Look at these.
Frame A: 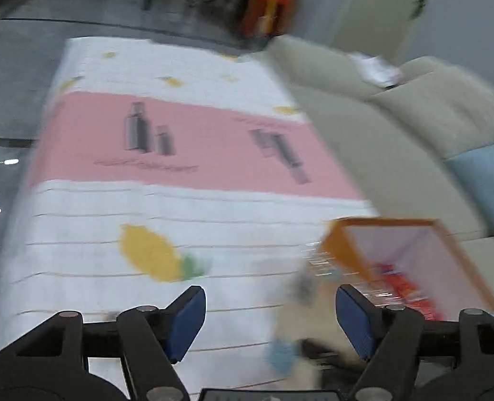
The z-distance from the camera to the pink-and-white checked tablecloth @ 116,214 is 45 centimeters.
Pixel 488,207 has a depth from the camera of 81 centimeters.
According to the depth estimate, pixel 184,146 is 63 centimeters from the camera.
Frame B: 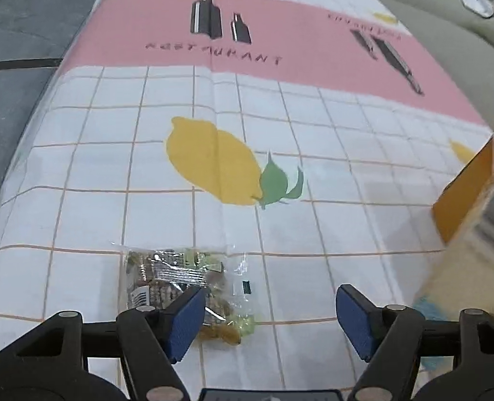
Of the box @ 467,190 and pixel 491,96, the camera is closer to the box @ 467,190.
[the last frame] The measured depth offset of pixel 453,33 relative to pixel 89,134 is 50 centimeters.
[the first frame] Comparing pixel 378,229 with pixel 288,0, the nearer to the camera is pixel 378,229.
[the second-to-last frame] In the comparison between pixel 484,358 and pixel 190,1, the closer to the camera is pixel 484,358.
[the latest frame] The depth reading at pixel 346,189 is 30 centimeters.
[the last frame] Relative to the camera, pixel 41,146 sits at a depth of 26 centimeters.
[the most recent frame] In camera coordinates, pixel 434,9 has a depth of 89 centimeters.
